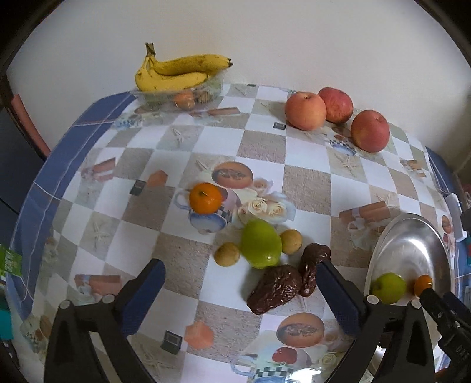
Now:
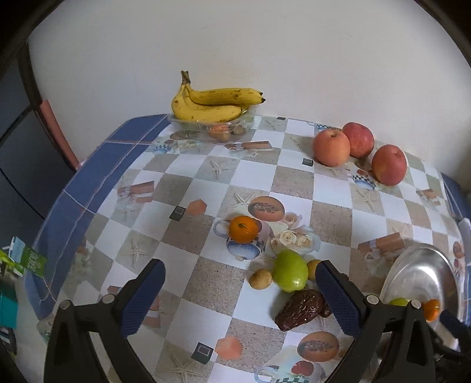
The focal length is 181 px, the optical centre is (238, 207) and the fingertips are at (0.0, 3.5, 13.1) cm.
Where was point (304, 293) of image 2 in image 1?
[277, 270]
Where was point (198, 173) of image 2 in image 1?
[159, 144]
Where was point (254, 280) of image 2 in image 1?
[220, 256]
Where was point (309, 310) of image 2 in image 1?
[286, 289]
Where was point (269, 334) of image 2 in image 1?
[242, 318]
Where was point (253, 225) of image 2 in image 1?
[216, 193]
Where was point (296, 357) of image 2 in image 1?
[276, 343]
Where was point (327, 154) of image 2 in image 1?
[300, 116]
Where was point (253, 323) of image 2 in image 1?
[223, 306]
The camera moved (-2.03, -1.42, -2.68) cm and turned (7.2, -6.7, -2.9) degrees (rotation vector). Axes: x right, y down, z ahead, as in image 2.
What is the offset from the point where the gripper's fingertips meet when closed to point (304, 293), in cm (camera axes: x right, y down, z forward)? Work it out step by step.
In image 1: (277, 270)
Lens distortion: too large to triangulate
Depth by eye ≈ 16.9 cm
Right of the camera ≈ 7.0 cm
Down from the camera ≈ 9.3 cm
Offset = (right, down, depth) − fingertips = (7.0, 9.3, 16.9) − (0.0, 3.5, 13.1) = (7.0, 5.8, 3.8) cm
If I closed now, would that point be between the fingertips? no
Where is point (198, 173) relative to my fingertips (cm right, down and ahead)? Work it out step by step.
In image 1: (159, 144)
Lens distortion: too large to triangulate
Depth by eye ≈ 31.9 cm
Right of the camera ≈ -7.3 cm
Down from the camera ≈ -6.1 cm
Offset = (right, down, depth) − fingertips = (-7.3, -6.1, 31.9) − (0.0, 3.5, 13.1) = (-7.3, -9.6, 18.8) cm
If I closed now, would that point be between the fingertips? no
